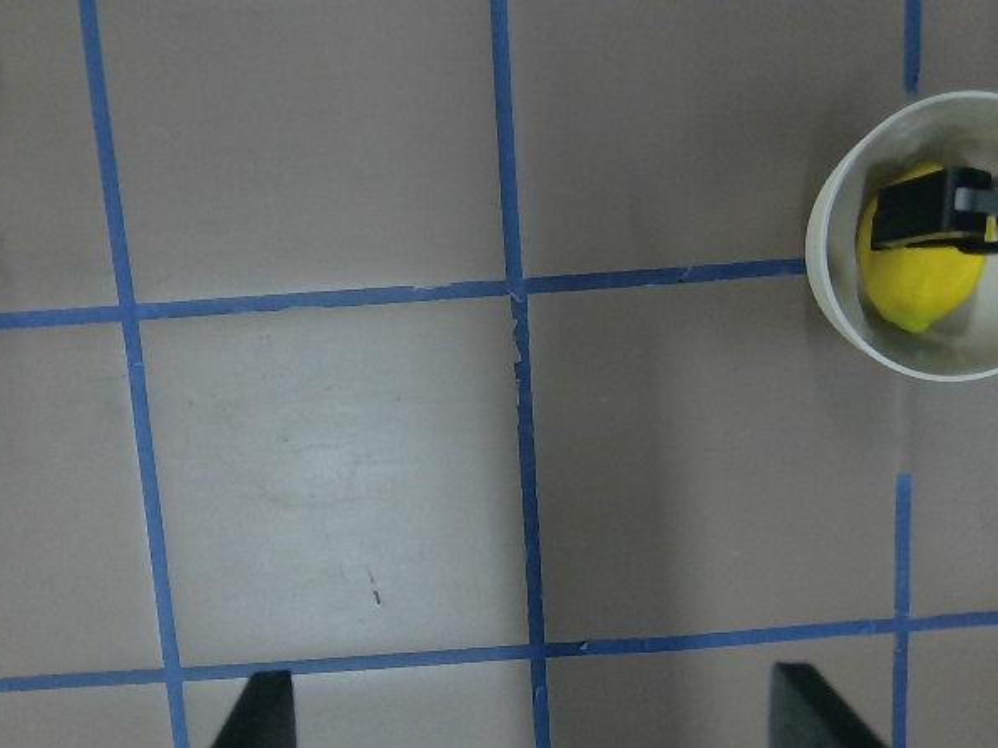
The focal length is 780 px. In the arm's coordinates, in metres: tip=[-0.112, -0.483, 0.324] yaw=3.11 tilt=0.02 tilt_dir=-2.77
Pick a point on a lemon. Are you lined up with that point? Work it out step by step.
Lemon: at (915, 285)
Spot straight below the gripper: (482, 440)
Gap right in the image ≈ 0.235 m
Gap up in the image ≈ 0.089 m
Image right, in the arm's axes = (cos(yaw), sin(yaw)) = (cos(3.11), sin(3.11)) = (-1.000, 0.032)
Image up, in the arm's axes = (-sin(yaw), cos(yaw)) = (-0.032, -1.000)
Move = gap right × image right + gap up × image up = 0.235 × (-1.000, 0.032) + 0.089 × (-0.032, -1.000) = (-0.238, -0.081) m
Goal = tip + move = (-0.112, -0.483) + (-0.238, -0.081) = (-0.350, -0.564) m
Length of the move = √((-0.238)² + (-0.081)²) = 0.251 m
Lined up (within 0.02 m)? 0.251 ≥ 0.02, so no
